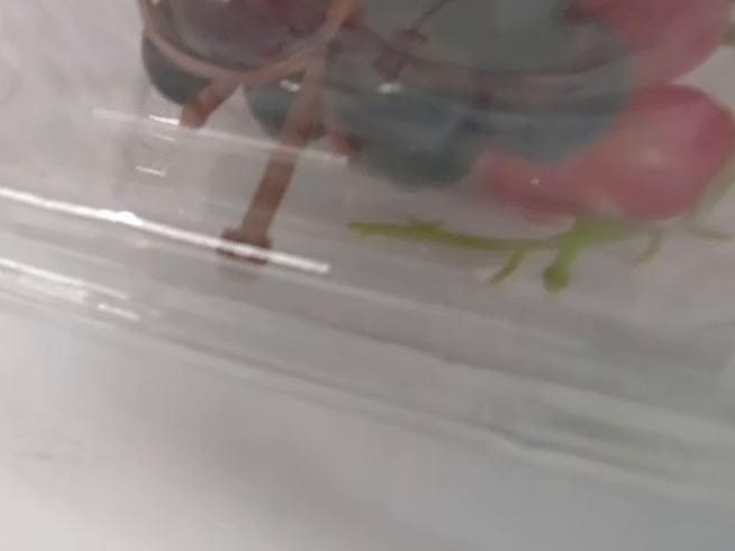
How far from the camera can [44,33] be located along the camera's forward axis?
161 millimetres

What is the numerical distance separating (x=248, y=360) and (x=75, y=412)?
0.122 ft

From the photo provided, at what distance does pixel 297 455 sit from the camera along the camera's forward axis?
5.80 inches

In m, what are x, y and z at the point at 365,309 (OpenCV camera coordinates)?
(-0.002, 0.006, 0.154)

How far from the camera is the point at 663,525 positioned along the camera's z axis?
0.150 metres

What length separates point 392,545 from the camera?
145 millimetres

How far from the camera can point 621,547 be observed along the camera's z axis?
0.487 ft

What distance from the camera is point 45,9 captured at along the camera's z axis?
0.162 metres

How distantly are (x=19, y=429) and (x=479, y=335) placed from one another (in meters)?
0.093

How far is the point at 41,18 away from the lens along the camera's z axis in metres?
0.162

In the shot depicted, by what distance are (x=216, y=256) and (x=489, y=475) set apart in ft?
0.210

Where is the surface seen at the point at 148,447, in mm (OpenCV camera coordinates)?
(-44, 32, 145)

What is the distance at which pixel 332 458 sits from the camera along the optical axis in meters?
0.148

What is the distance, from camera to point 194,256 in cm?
15.4

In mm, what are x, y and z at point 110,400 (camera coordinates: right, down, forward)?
(-53, 24, 147)
